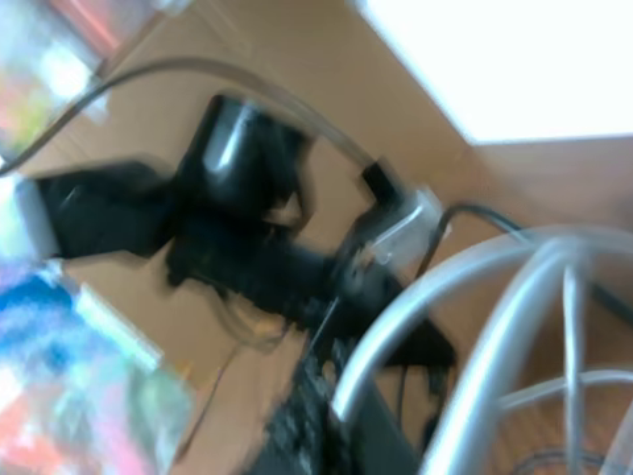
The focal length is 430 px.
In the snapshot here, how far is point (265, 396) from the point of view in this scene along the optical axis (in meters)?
0.648

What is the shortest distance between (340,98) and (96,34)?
48.5cm

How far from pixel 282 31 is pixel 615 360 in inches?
30.76

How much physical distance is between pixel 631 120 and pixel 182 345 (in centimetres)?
88.0

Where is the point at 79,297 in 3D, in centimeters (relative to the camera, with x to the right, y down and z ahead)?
(-50.5, 12.8, 91.1)

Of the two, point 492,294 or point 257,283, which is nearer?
point 257,283

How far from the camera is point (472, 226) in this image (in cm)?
56.5

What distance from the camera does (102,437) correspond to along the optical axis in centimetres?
98.5

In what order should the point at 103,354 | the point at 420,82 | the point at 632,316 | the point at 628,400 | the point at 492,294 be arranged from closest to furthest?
the point at 628,400
the point at 632,316
the point at 492,294
the point at 420,82
the point at 103,354

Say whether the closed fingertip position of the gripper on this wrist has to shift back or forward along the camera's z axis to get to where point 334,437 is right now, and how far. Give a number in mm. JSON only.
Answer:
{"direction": "back", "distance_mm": 30}

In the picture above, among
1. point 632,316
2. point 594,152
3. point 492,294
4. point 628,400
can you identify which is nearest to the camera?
point 628,400

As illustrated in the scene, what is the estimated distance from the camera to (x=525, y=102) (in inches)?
23.62

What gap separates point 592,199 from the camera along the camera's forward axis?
0.417 meters

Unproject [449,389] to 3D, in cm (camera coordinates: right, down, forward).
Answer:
(11.3, 13.0, 36.3)

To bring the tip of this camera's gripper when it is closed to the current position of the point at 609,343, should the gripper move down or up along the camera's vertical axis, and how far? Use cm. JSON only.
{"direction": "down", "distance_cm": 3.7}

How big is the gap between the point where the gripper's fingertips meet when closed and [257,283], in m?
0.190

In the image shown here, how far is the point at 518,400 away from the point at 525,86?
0.441 m

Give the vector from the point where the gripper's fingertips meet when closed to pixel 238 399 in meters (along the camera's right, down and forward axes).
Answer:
(-0.133, 0.239, 0.630)

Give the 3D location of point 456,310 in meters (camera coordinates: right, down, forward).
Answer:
(0.146, 0.076, 0.445)

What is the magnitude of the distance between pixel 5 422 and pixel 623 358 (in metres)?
1.184

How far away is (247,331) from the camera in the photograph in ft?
3.098

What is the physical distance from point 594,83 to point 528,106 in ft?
0.468

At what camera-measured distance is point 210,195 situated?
0.274 metres

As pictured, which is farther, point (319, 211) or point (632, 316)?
point (319, 211)

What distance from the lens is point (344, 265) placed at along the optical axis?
0.284 metres

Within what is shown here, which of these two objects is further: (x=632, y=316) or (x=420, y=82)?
(x=420, y=82)

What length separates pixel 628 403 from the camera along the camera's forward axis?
0.247 meters
